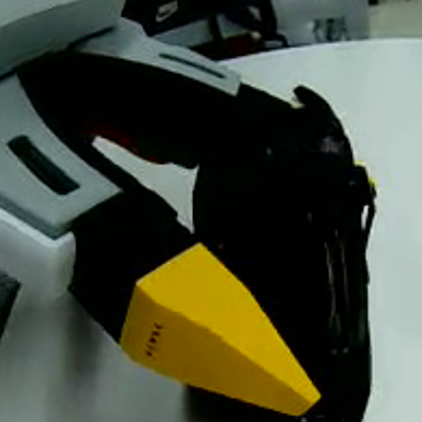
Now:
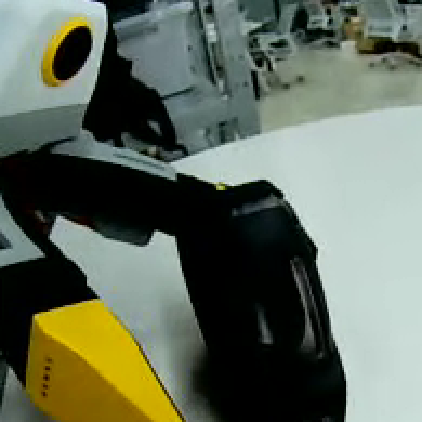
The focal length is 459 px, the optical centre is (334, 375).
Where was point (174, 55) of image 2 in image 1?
out of view
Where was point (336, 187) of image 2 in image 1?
out of view
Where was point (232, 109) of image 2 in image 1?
[342, 8]
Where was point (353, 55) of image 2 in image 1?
out of view
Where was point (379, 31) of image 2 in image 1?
out of view
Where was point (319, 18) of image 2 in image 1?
out of view
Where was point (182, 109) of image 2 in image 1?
out of view
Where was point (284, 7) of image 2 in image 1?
out of view
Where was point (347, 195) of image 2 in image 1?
out of view
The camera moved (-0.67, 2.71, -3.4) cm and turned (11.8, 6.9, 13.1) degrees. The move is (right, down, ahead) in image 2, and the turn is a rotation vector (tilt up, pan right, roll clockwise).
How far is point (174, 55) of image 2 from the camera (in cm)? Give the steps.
Match in image 1: out of view, so can't triangulate
Depth: about 101.5 cm
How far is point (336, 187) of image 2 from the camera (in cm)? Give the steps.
Match in image 1: out of view, so can't triangulate
Depth: about 34.7 cm
